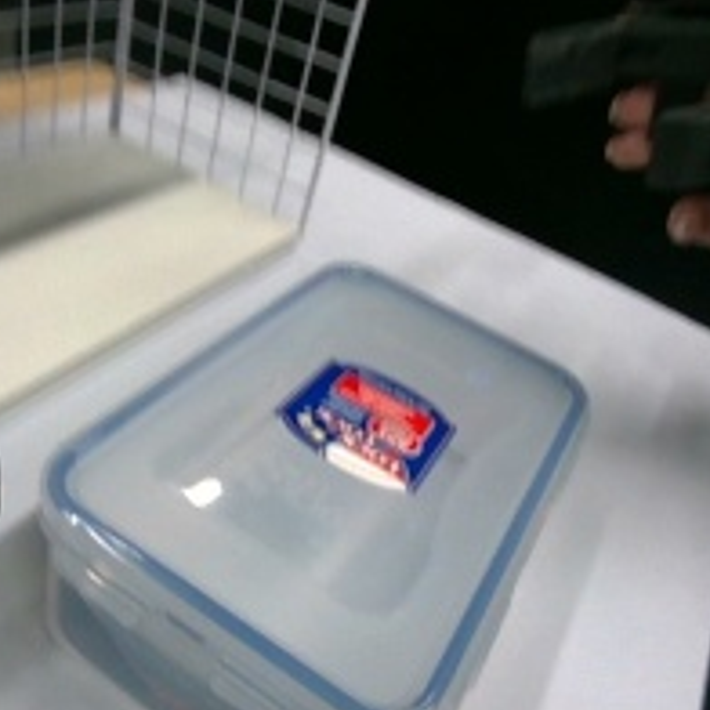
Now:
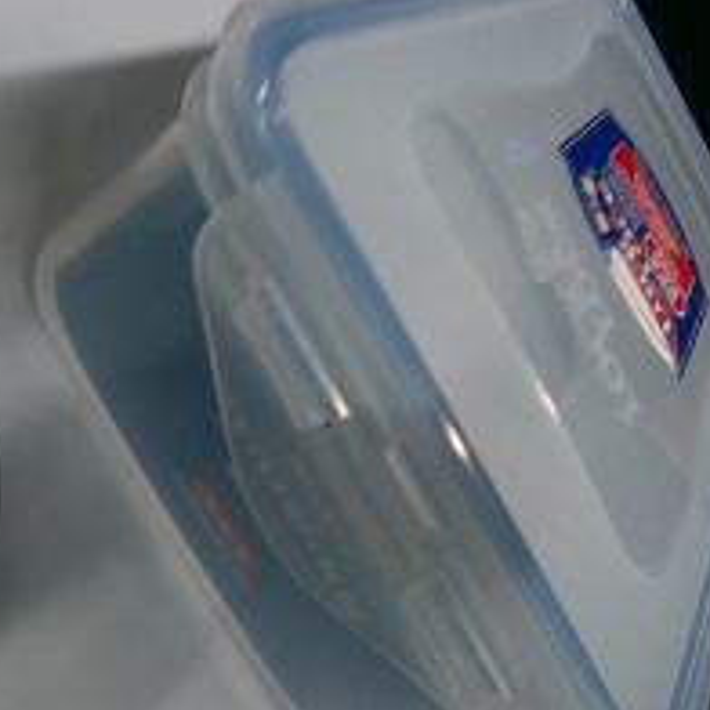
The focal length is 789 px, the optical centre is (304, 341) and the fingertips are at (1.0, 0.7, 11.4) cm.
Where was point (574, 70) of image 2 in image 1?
[299, 351]
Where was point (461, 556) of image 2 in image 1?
[220, 651]
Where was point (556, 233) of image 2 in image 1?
[270, 463]
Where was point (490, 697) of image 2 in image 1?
out of view
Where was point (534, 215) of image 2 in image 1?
[249, 462]
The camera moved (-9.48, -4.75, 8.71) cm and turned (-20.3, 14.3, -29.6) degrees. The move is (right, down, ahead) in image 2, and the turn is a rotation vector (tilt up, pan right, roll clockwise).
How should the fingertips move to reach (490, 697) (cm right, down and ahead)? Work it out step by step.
In image 1: out of view, so can't triangulate
Depth by eye ≈ 10.6 cm
Right of the camera = (x − centre x) × depth / focal length = (490 − 304) × 10.6 / 789 = 2.5 cm
Down from the camera = (y − centre y) × depth / focal length = (697 − 341) × 10.6 / 789 = 4.8 cm
From the fingertips = (right, down, depth) − fingertips = (2.5, 4.8, 10.6) − (1.0, 0.7, 11.4) = (1.5, 4.1, -0.8) cm
Between the fingers? no
